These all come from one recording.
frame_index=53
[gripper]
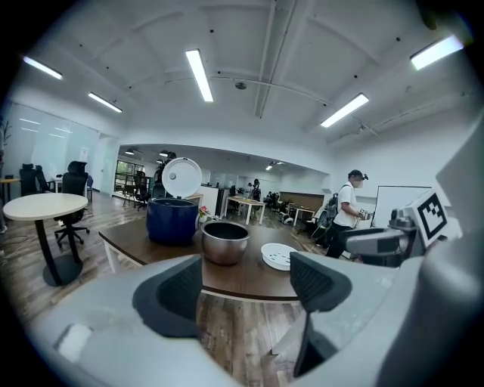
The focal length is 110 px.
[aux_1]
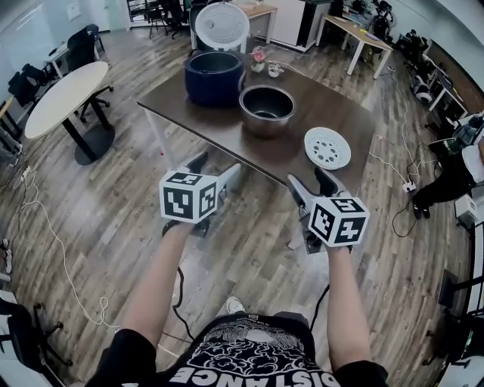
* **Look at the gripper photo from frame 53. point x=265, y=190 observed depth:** 17 feet
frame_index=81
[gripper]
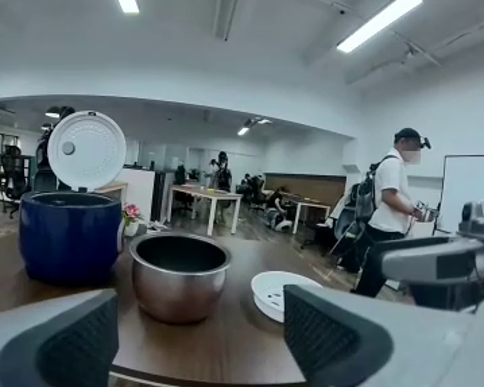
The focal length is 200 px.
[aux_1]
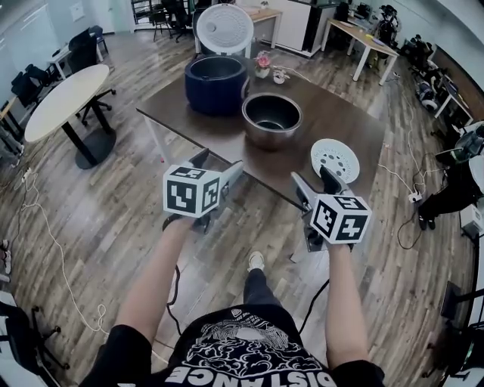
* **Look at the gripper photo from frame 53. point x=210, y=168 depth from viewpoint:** 16 feet
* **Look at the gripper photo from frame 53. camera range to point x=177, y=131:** 10 feet
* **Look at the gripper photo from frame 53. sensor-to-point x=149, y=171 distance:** 14 feet
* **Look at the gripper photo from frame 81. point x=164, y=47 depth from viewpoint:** 9 feet
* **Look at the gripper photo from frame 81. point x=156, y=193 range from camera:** 10 feet
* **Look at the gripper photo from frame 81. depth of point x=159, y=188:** 10 feet
